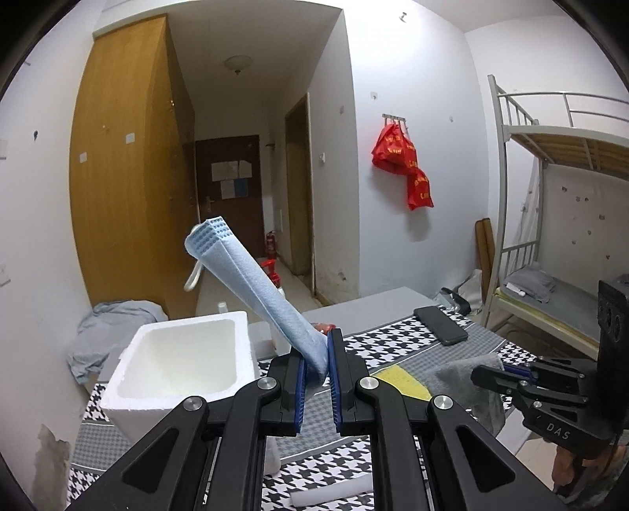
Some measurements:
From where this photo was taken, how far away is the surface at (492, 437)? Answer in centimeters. 4.4
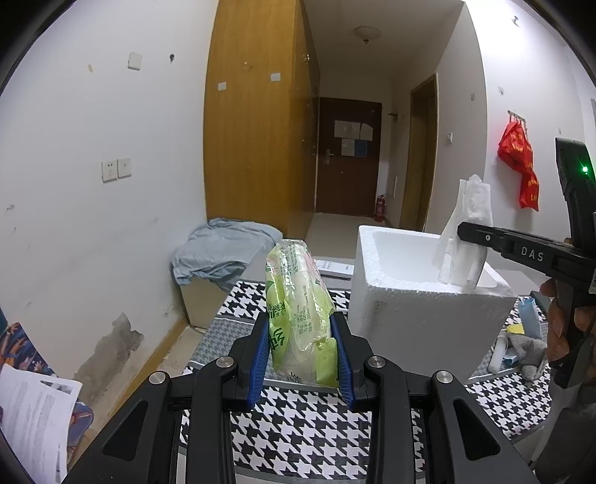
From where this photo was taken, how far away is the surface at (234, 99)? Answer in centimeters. 116.0
